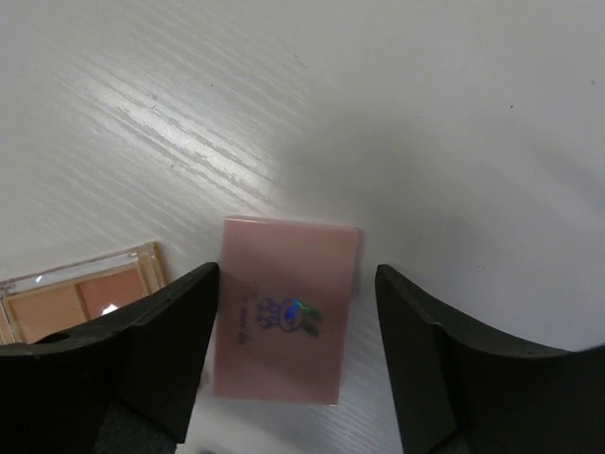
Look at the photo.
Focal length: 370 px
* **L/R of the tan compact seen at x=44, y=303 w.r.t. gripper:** left
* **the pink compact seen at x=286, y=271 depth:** 6 inches
